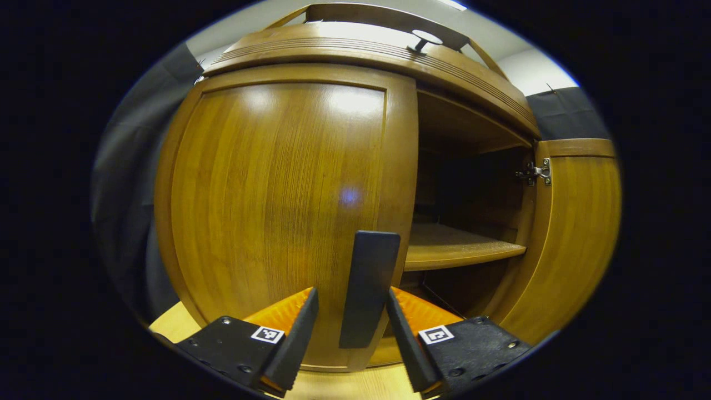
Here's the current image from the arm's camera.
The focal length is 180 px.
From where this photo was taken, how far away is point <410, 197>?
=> about 15.3 cm
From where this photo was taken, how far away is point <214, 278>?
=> about 12.7 cm
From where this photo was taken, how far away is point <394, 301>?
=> about 10.6 cm
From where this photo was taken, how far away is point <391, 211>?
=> about 15.2 cm
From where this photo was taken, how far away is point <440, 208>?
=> about 54.1 cm
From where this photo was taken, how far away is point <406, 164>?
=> about 15.1 cm
